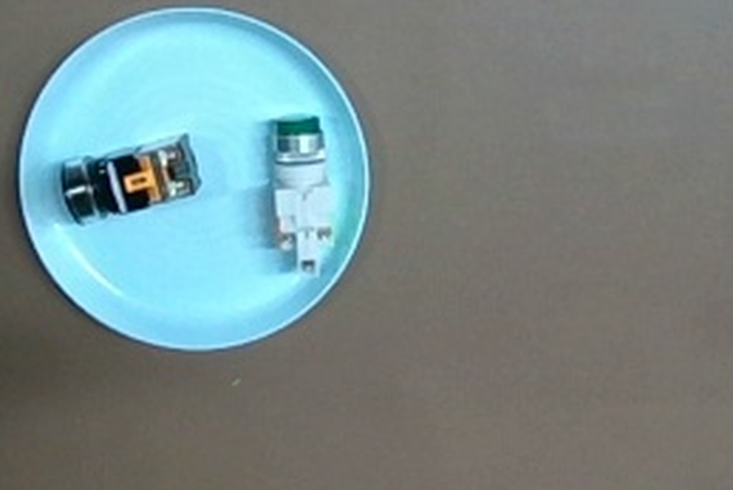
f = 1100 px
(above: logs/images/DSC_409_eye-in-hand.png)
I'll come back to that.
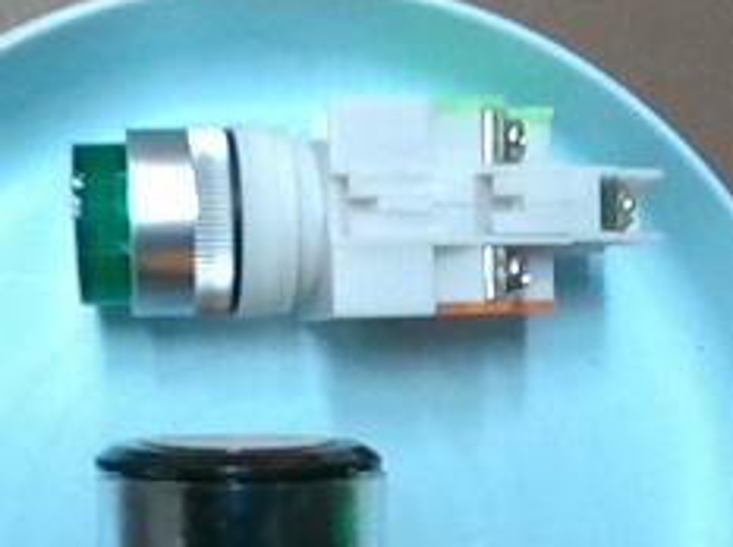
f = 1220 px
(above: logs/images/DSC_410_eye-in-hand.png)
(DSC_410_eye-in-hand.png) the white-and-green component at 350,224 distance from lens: 166 millimeters.
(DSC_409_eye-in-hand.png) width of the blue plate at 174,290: 187 millimeters.
